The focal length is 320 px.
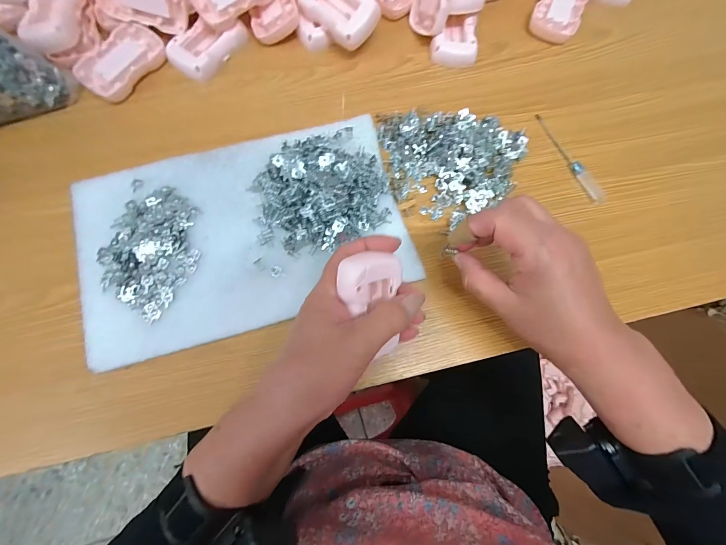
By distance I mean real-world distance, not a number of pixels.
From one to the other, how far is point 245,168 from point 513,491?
459 mm

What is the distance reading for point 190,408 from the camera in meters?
0.293

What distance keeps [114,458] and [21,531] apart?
0.352 meters

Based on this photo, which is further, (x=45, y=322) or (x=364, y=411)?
(x=364, y=411)

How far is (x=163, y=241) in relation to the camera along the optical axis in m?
0.303

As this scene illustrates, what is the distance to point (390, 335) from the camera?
0.716ft

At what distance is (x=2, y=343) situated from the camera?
46.9 centimetres

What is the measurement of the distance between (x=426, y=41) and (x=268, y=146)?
0.232 meters

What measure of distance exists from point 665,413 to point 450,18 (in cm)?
44.0

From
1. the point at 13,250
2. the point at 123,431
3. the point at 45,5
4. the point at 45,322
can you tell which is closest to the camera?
the point at 123,431

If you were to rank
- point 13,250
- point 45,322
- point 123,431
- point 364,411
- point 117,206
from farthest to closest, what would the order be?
point 364,411
point 45,322
point 13,250
point 117,206
point 123,431

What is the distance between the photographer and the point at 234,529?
0.211 metres

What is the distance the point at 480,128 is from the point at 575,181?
4.72 inches

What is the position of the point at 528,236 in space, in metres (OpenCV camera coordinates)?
(0.108, -0.023, 0.207)

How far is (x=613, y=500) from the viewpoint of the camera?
0.834 feet

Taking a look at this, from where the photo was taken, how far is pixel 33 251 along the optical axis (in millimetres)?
447

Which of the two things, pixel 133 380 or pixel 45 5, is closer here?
pixel 133 380

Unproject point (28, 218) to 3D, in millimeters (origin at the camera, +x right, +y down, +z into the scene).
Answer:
(-466, -76, 444)

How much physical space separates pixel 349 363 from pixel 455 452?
28.1 centimetres

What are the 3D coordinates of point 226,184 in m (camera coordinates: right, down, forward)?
(-0.137, -0.089, 0.320)

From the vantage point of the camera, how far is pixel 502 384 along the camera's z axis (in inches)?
21.43

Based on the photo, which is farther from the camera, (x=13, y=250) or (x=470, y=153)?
(x=13, y=250)

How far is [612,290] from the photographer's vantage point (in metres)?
0.336
